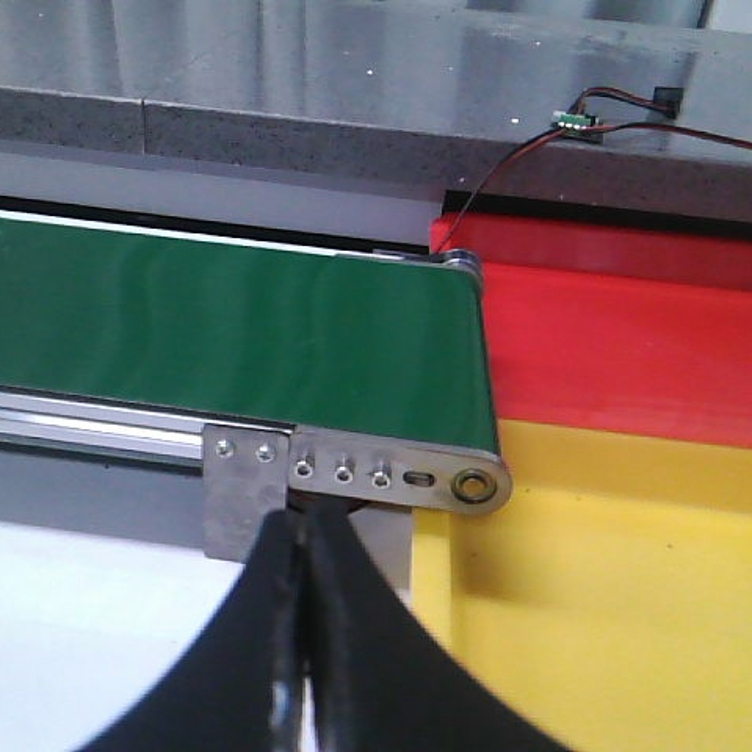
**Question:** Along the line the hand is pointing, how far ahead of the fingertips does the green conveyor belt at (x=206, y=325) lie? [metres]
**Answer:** 0.230

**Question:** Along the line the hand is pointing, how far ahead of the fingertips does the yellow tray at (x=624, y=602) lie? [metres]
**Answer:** 0.160

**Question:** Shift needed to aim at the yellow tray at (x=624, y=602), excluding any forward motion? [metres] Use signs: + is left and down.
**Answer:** (-0.126, 0.130)

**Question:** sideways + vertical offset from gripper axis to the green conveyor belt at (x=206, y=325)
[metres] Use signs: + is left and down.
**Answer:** (0.046, 0.036)

